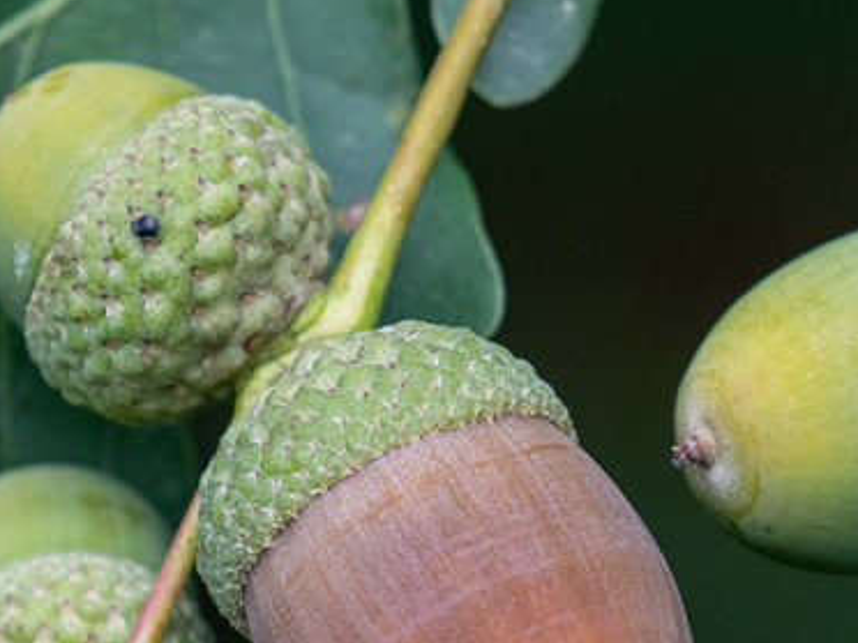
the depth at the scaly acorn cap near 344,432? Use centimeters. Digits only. 13.5
